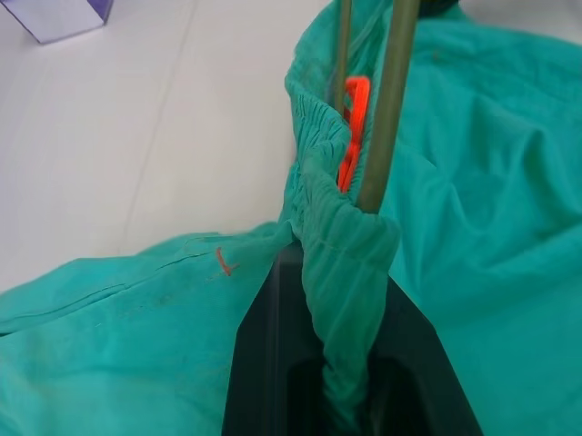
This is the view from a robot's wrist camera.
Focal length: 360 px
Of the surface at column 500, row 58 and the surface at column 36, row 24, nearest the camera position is the surface at column 500, row 58.
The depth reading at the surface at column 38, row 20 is 426 mm.
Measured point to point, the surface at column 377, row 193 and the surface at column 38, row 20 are 541 mm apart.
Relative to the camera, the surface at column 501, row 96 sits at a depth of 209 mm.
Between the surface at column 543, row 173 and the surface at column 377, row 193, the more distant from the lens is the surface at column 543, row 173.
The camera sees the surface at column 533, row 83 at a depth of 207 mm.
